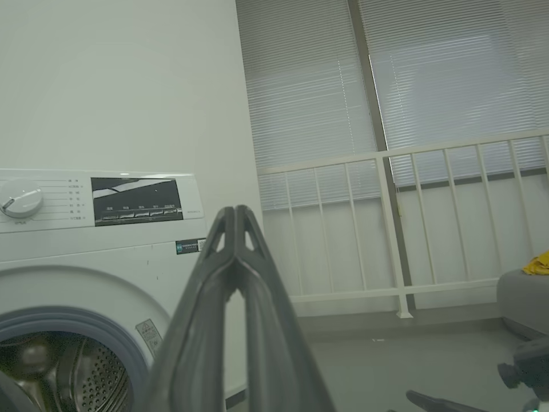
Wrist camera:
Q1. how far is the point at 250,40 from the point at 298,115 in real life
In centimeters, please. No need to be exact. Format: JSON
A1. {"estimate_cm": 58}

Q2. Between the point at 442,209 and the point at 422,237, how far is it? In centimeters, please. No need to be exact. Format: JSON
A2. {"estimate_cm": 19}

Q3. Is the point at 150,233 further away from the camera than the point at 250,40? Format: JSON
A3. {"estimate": false}

